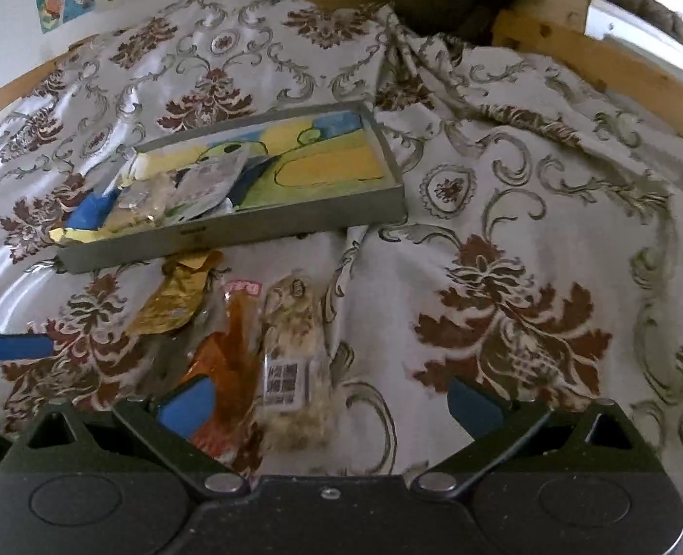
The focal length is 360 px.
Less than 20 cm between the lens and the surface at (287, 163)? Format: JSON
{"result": false}
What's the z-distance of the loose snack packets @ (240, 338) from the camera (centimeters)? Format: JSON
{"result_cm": 23.5}
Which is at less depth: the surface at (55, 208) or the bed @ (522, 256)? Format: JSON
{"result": "bed @ (522, 256)"}
